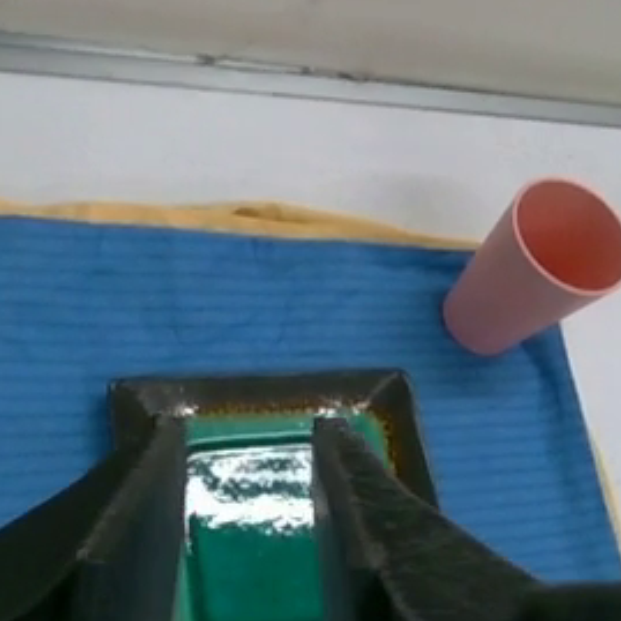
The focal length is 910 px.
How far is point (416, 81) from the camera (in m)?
0.774
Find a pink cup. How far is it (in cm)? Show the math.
Location: (541, 229)
Edge pixels: (444, 308), (615, 212)
Apparent span = √((615 - 444)² + (308 - 212)²) = 196 px
Actual span ≈ 13.4 cm
Depth = focal length × actual span / apparent span = 910 × 13.4 / 196 = 62.2 cm
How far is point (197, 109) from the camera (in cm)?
68.5
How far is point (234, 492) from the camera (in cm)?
56.1
